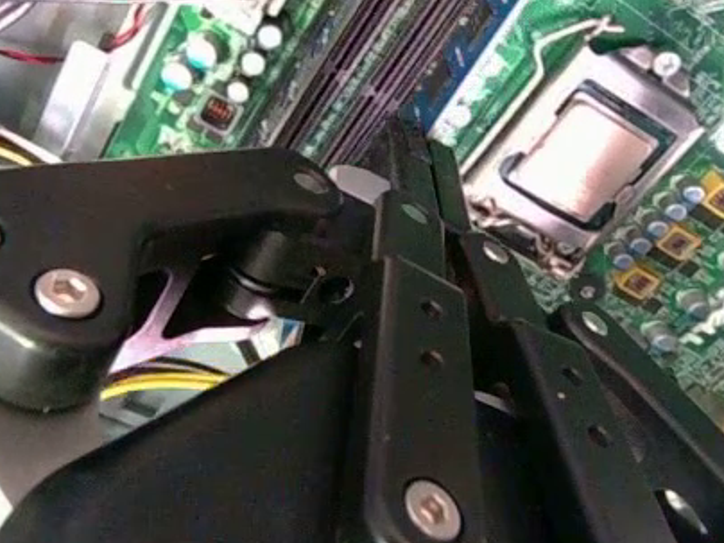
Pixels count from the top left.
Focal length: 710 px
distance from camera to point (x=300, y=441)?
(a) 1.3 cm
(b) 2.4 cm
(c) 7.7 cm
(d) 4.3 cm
(c) 7.7 cm
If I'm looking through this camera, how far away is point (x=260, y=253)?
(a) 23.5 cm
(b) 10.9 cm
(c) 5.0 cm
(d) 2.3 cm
(b) 10.9 cm
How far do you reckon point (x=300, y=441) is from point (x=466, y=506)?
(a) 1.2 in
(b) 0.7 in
(b) 0.7 in
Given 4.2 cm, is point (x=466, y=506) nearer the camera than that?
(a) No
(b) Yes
(a) No
